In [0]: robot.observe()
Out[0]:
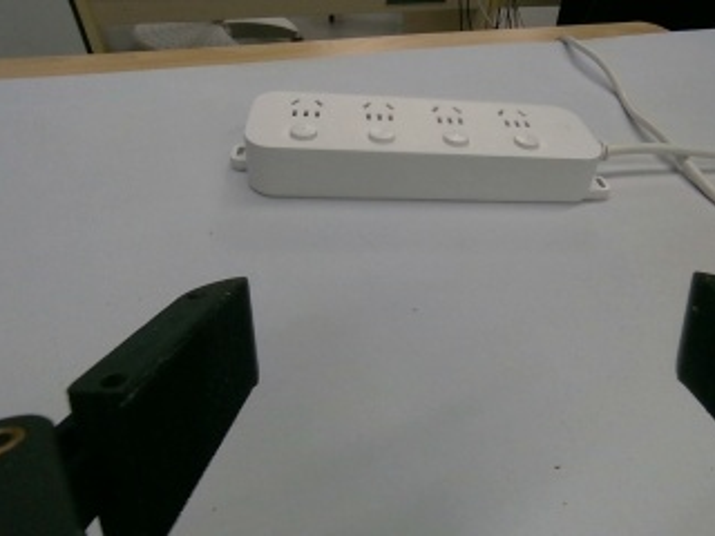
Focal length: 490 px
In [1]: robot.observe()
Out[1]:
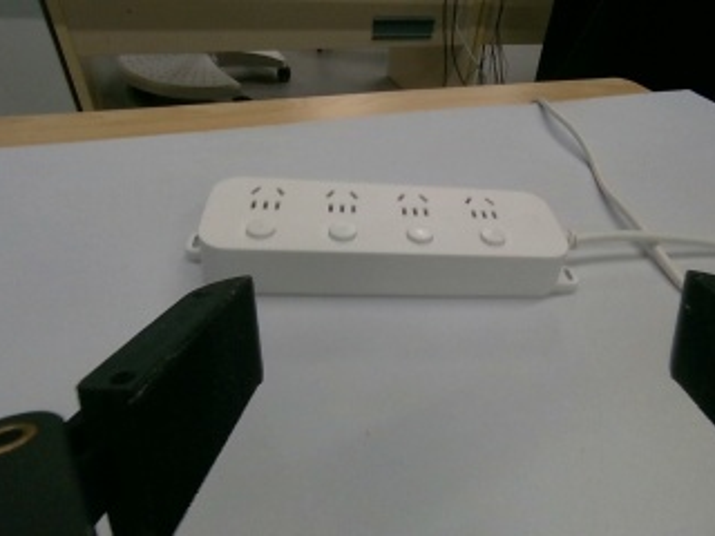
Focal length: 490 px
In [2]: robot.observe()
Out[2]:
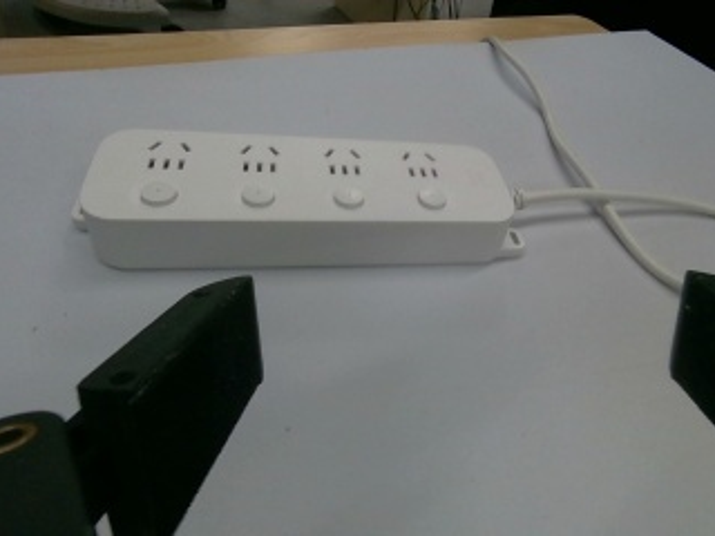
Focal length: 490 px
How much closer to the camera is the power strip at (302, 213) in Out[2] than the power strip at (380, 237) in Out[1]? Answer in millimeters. 38 mm
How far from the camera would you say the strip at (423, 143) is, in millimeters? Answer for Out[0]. 266 mm
